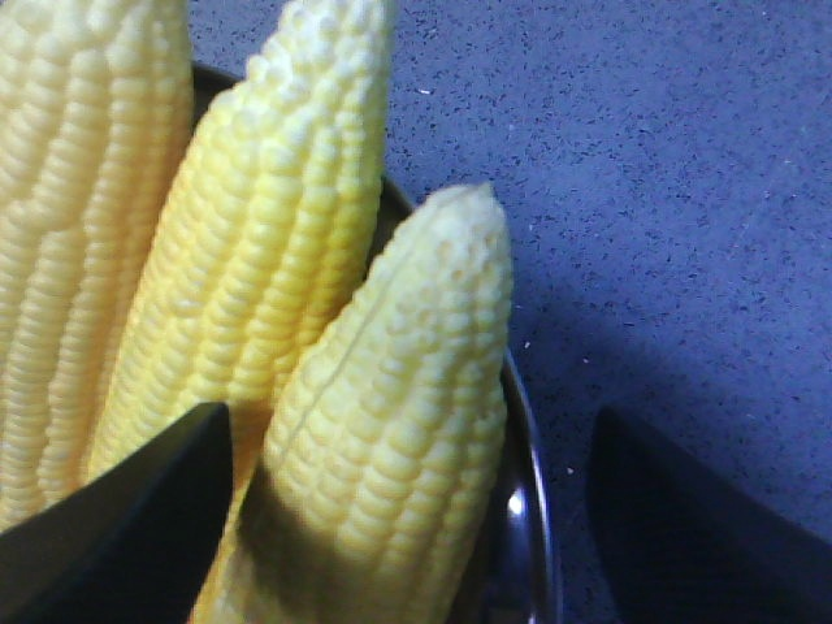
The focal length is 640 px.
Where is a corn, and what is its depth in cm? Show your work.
Location: (362, 512)
Edges: (289, 383), (496, 460)
Size in the image = √((496 − 289)² + (460 − 383)²) = 221 px
True size ≈ 3.6 cm
Depth = focal length × true size ÷ size in the image = 640 × 3.6 ÷ 221 = 10.4 cm
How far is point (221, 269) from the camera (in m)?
0.110
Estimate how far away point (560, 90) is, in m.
0.305
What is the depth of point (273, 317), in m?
0.111
